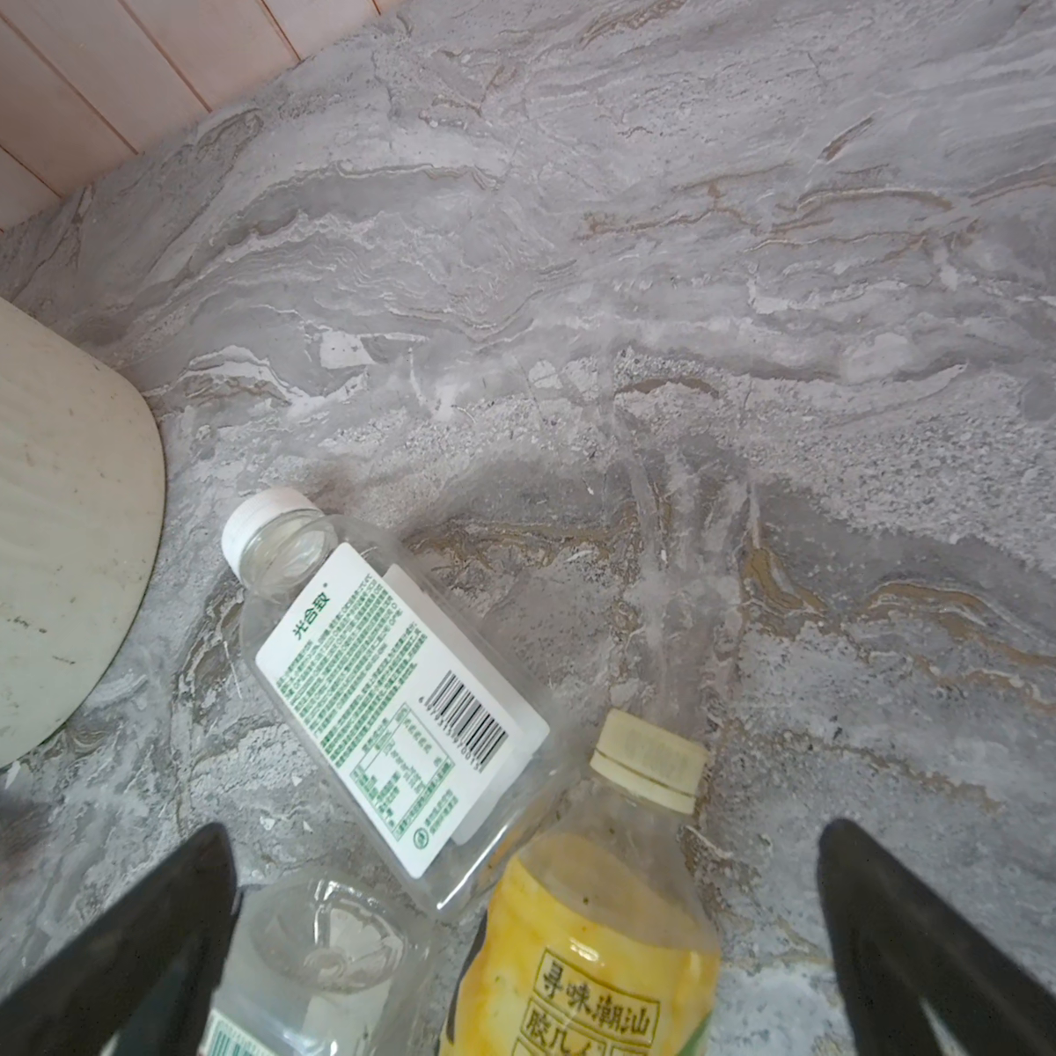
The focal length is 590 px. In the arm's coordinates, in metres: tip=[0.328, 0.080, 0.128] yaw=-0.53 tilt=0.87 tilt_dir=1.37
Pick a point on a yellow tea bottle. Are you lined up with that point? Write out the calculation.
Yellow tea bottle: pixel (591, 970)
Going straight down, the gripper lands at: (612, 808)
Error right in the picture ≈ -0.003 m
Error up in the picture ≈ -0.031 m
Picture right, in the arm's axes = (cos(yaw), sin(yaw)) = (cos(-0.53), sin(-0.53)) = (0.863, -0.506)
Picture up, in the arm's axes = (-sin(yaw), cos(yaw)) = (0.506, 0.863)
Move = error right · picture right + error up · picture up = -0.003 · (0.863, -0.506) + (-0.031) · (0.506, 0.863) = (-0.018, -0.025) m
Target = tip + move = (0.328, 0.080) + (-0.018, -0.025) = (0.310, 0.055) m
Distance to move = √((-0.018)² + (-0.025)²) = 0.031 m
Lined up (within 0.02 m)? 0.031 ≥ 0.02, so no
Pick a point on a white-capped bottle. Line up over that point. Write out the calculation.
White-capped bottle: pixel (421, 716)
Going straight down, the gripper lands at: (612, 808)
Error right in the picture ≈ -0.059 m
Error up in the picture ≈ 0.023 m
Picture right, in the arm's axes = (cos(yaw), sin(yaw)) = (cos(-0.53), sin(-0.53)) = (0.863, -0.506)
Picture up, in the arm's axes = (-sin(yaw), cos(yaw)) = (0.506, 0.863)
Move = error right · picture right + error up · picture up = -0.059 · (0.863, -0.506) + 0.023 · (0.506, 0.863) = (-0.039, 0.050) m
Target = tip + move = (0.328, 0.080) + (-0.039, 0.050) = (0.289, 0.130) m
Distance to move = √((-0.039)² + 0.050²) = 0.063 m
Already lined up (within 0.02 m)? 0.063 ≥ 0.02, so no
